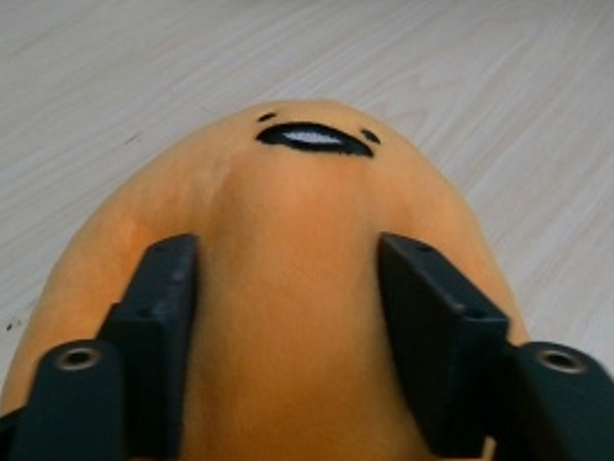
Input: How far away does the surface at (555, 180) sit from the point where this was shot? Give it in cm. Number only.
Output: 25.6
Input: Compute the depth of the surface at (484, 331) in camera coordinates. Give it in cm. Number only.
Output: 7.4
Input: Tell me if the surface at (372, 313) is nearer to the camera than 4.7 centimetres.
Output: no
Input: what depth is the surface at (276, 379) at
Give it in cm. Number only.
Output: 8.2
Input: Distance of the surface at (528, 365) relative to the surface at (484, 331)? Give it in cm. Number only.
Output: 0.8
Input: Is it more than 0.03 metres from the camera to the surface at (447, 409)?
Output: yes
